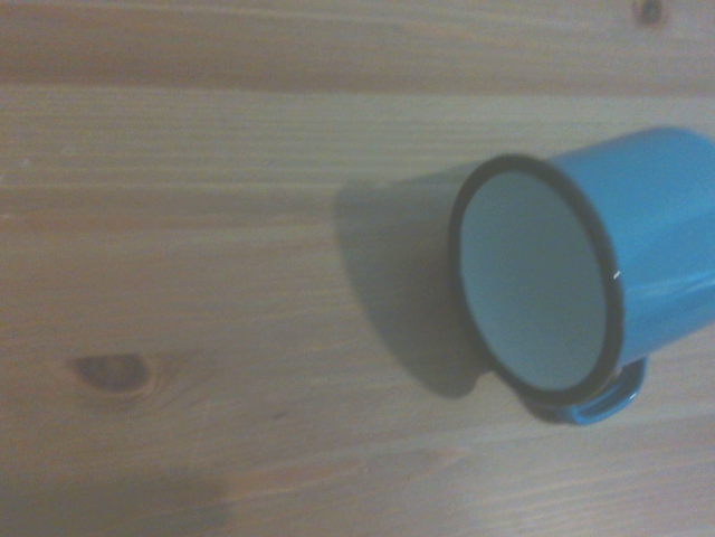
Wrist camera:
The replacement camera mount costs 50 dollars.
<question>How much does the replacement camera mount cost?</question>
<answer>50 dollars</answer>
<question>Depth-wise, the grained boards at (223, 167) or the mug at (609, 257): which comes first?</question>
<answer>the mug</answer>
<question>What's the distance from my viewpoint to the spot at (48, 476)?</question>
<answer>about 232 millimetres</answer>
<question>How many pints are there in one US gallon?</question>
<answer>There are eight pints in one US gallon.</answer>
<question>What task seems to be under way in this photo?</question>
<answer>No action is clearly under way, though the gripper may be about to pick up the mug lying on its side.</answer>
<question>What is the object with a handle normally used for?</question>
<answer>It is normally used for drinking beverages such as coffee or tea.</answer>
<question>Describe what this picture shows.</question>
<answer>A blue mug with a dark rim and a pale inside lies on its side on a knotty wooden surface, casting a shadow to its left.</answer>
